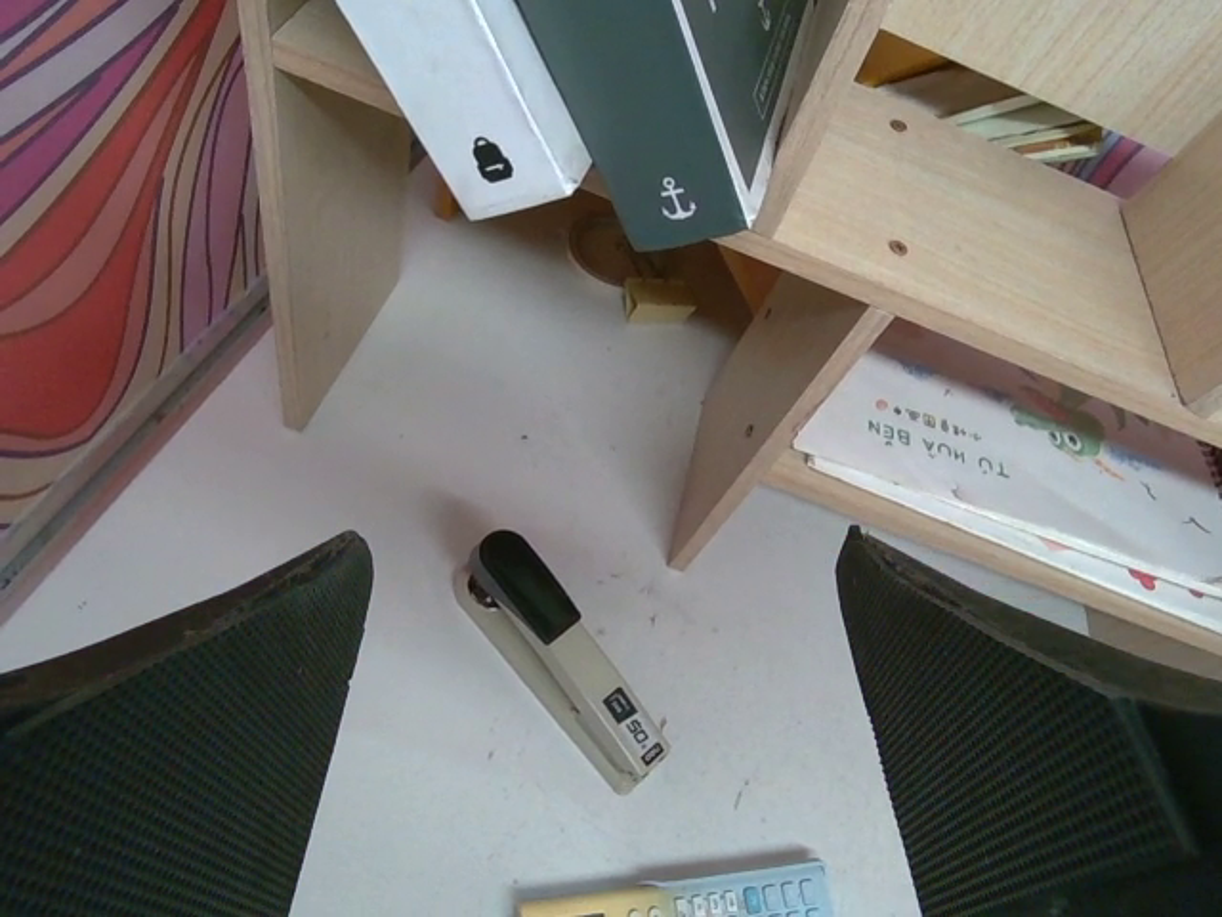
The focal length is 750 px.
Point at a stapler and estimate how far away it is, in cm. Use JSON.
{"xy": [564, 660], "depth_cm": 37.8}
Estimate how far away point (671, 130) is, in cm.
21.8
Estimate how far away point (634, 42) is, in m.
0.204
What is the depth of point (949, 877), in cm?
10.0
